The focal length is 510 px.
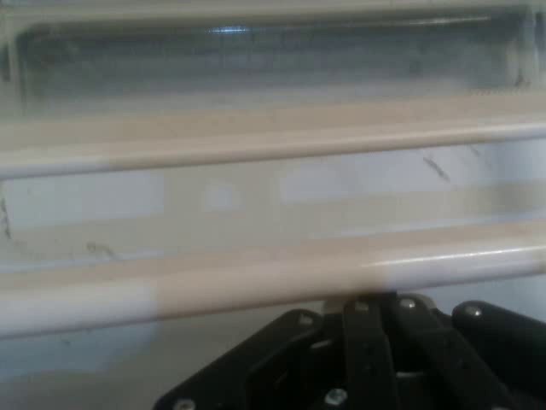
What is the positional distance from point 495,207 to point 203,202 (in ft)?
0.63

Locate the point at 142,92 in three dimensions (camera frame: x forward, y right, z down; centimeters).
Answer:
(37.0, -9.3, -8.0)

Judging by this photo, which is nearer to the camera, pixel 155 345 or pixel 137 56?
pixel 155 345

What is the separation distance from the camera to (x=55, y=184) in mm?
324

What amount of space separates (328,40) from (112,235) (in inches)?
8.85

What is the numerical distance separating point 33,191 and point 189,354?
5.62 inches

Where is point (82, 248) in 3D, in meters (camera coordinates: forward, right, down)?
(0.304, -0.112, 0.026)

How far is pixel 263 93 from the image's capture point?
0.38 m

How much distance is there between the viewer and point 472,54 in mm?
411

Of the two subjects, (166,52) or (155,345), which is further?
(166,52)

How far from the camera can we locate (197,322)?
0.932 ft

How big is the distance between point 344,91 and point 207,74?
0.10 meters

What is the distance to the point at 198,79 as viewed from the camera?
37.9cm

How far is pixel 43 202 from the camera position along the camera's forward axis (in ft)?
1.04

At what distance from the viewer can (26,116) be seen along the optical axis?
1.163 feet

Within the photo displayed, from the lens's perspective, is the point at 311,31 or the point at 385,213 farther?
the point at 311,31

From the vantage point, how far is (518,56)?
1.348 ft

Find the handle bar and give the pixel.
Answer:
[255,286]
